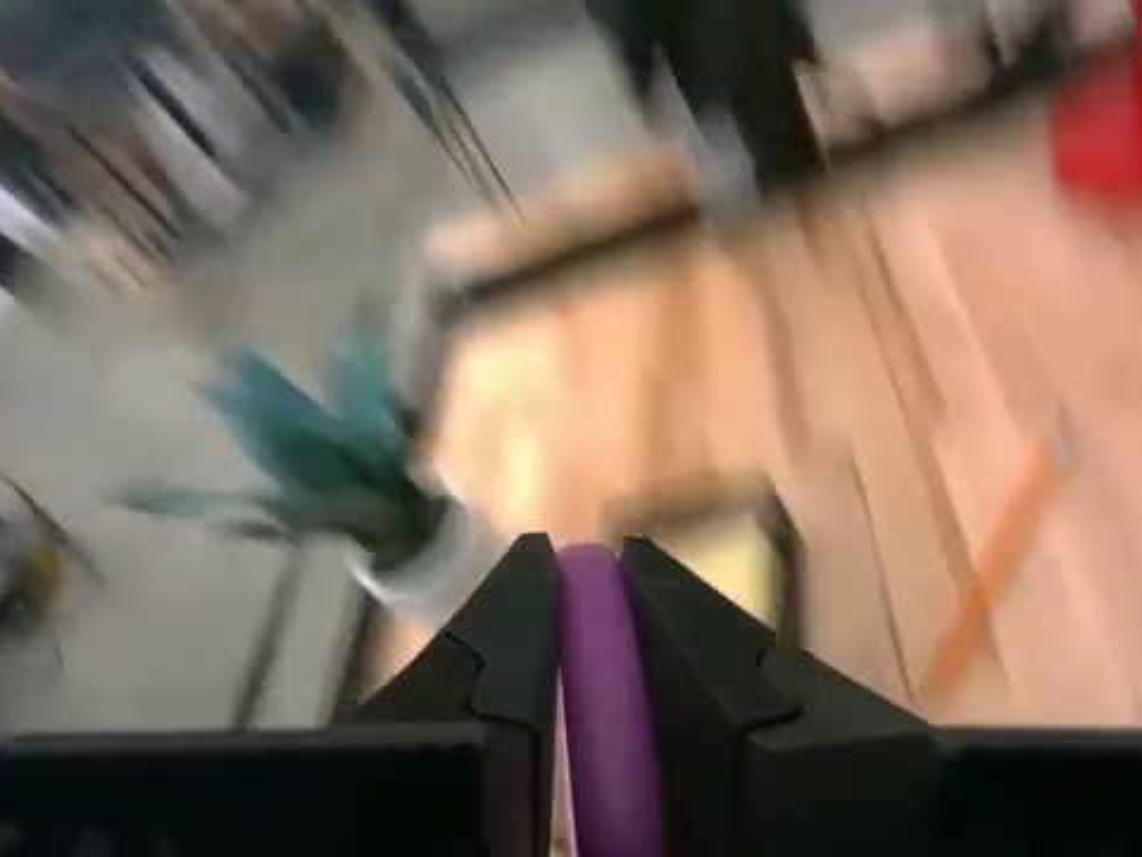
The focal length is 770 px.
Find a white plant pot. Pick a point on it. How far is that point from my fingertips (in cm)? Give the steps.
Where the fingertips would meet: pixel (587, 572), depth ~ 11.0 cm
White plant pot: pixel (427, 586), depth ~ 49.2 cm
Ahead = object depth - fingertip depth = 49.2 - 11.0 = 38.2 cm
Right of the fingertips ~ -6.7 cm
Down from the fingertips ~ 7.6 cm
Total distance = sqrt(ahead**2 + right**2 + down**2) = sqrt(38.2**2 + (-6.7)**2 + 7.6**2) = 39.5 cm
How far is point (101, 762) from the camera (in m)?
0.04
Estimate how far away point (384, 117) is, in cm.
412.7
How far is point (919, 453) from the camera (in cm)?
44.5
